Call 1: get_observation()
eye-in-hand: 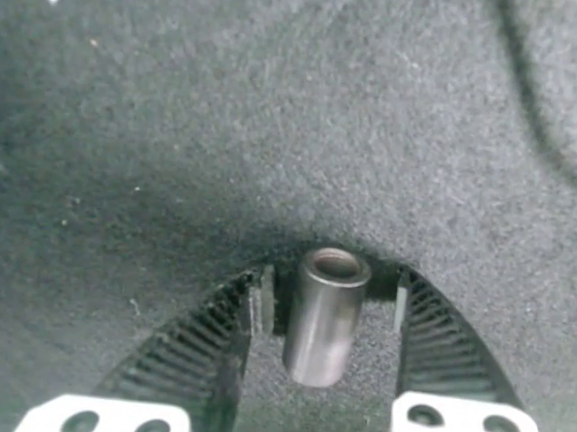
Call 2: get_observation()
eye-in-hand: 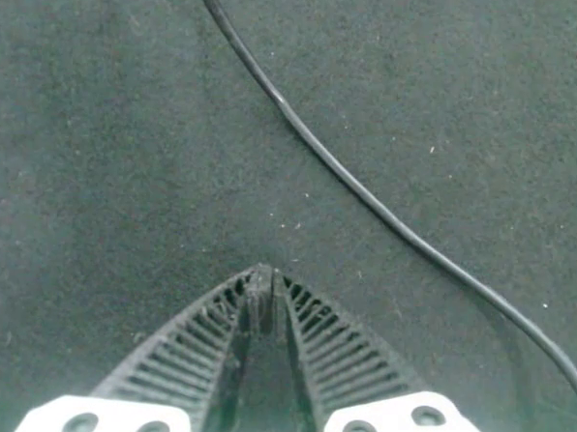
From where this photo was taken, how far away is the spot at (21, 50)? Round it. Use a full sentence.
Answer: The depth of the spot at (21, 50) is 6 inches.
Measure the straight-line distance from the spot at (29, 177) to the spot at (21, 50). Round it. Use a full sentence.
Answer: The straight-line distance between the spot at (29, 177) and the spot at (21, 50) is 2 inches.
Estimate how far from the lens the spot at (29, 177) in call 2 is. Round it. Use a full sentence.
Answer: The range from the camera to the spot at (29, 177) in call 2 is 6 inches.
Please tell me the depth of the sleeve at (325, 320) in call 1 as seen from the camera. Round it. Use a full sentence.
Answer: The camera sees the sleeve at (325, 320) in call 1 at a depth of 5 inches.
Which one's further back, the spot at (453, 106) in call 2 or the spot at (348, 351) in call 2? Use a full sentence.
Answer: Of the two, the spot at (453, 106) in call 2 and the spot at (348, 351) in call 2, the farther is the spot at (453, 106) in call 2.
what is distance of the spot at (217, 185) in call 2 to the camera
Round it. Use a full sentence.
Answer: The z-distance from the camera to the spot at (217, 185) in call 2 is 6 inches.
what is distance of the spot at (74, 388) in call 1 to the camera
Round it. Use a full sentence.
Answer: As far as I can tell, the spot at (74, 388) in call 1 is 6 inches from the camera.
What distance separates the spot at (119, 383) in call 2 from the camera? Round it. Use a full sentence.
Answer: The distance between the lens and the spot at (119, 383) in call 2 is 3 inches.
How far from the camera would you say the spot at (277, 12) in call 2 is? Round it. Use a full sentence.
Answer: The z-distance from the camera to the spot at (277, 12) in call 2 is 6 inches.
